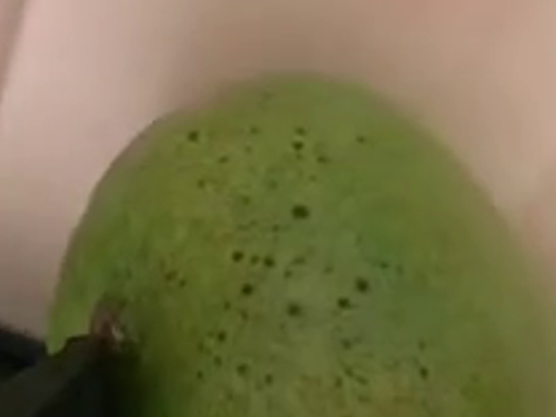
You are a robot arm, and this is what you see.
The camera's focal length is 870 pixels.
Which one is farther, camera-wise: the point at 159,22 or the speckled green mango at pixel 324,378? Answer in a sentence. The point at 159,22 is deeper.
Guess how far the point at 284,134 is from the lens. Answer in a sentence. The point at 284,134 sits about 11.0 cm away.
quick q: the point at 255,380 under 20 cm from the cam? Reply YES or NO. YES
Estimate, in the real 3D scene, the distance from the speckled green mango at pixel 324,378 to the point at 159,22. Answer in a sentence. It's about 7.6 cm.
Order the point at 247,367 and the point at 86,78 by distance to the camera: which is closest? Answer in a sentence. I'd say the point at 247,367.
